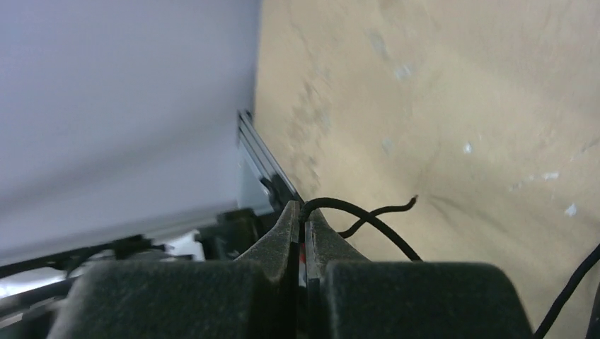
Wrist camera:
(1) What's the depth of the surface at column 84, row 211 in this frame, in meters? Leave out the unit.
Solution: 0.631
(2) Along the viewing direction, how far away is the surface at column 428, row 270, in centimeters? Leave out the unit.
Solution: 3.3
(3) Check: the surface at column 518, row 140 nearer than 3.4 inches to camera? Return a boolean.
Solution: false
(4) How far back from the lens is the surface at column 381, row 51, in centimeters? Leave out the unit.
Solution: 28.1
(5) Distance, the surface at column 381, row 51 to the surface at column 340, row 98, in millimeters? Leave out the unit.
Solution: 80
